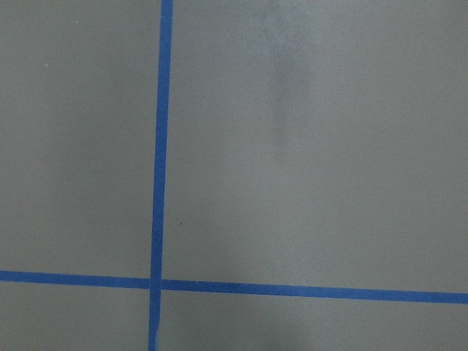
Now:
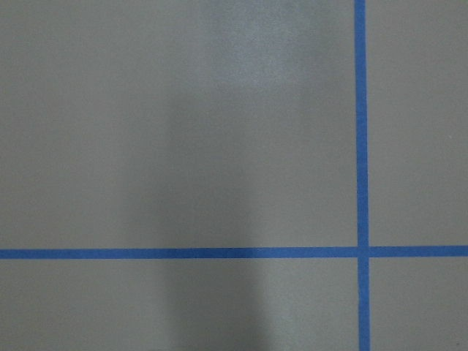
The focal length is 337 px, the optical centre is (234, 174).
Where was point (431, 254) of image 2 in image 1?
out of view
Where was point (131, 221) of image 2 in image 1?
[366, 260]
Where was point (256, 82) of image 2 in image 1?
out of view
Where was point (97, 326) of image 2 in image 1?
out of view
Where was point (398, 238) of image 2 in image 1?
out of view
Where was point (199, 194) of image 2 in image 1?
[446, 237]
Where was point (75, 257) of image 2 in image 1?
[295, 294]
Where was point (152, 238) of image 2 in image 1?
[387, 279]
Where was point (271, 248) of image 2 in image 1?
out of view
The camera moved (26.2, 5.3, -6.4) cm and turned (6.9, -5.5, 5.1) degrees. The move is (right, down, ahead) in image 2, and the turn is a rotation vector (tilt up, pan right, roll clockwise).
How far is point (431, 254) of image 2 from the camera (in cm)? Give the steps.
In image 1: out of view, so can't triangulate
Estimated depth ≈ 31.7 cm
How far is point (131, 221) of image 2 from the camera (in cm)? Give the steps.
In image 1: (366, 260)
Lens distortion: small
Without the rotation = (366, 260) rotated by (-6.9, 5.5, -5.1) degrees = (421, 295)
Disparity in x = 421 - 131 = 290 px
Pixels from centre = 421 - 234 = 187 px
Depth = (focal length × move right - pixels from centre × move ahead) / disparity = (337 × 26.2 - 187 × (-6.4)) / 290 = (8829.4 - (-1196.8)) / 290 = 10026.2 / 290 = 34.6 cm
